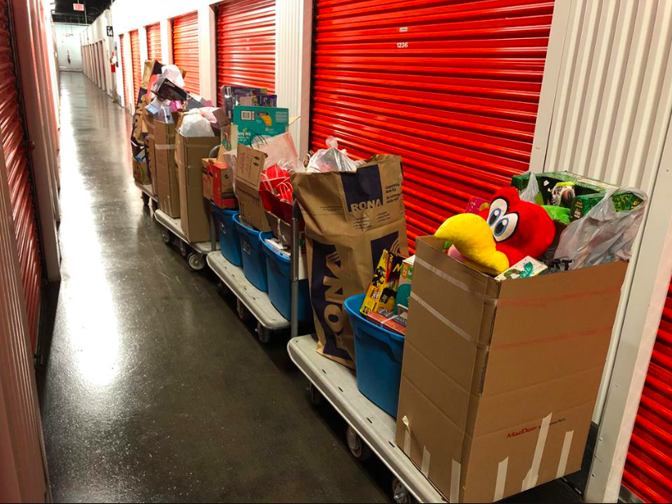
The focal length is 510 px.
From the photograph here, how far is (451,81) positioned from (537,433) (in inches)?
81.8

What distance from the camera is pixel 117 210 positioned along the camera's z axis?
18.7ft

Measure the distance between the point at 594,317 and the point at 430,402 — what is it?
1.82ft

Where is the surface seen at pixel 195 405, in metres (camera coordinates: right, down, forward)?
(-0.66, 0.72, 2.40)

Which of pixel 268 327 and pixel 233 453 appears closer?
pixel 233 453

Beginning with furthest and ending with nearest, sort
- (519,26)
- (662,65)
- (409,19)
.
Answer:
(409,19) → (519,26) → (662,65)

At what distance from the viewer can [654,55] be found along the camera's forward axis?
5.75ft

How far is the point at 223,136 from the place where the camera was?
11.8 ft

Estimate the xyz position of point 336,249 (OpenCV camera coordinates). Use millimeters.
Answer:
(0, -12, 2213)

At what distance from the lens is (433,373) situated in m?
1.58

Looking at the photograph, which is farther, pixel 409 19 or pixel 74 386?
pixel 409 19

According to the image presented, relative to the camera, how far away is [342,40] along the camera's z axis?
13.1 feet

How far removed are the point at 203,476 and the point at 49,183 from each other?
2.81 metres

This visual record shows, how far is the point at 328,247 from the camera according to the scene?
2229mm

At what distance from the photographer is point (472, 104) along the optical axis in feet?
9.30

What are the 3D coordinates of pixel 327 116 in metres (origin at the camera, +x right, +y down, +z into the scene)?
(-0.07, -1.15, 4.36)

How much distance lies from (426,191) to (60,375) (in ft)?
7.66

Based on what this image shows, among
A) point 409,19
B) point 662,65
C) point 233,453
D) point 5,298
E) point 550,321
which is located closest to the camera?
point 5,298

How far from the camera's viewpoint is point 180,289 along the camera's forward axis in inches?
148

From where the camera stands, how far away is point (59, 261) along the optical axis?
397cm

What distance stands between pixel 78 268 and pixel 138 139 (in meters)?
1.94

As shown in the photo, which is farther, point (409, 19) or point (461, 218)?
point (409, 19)

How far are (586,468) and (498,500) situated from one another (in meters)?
0.63
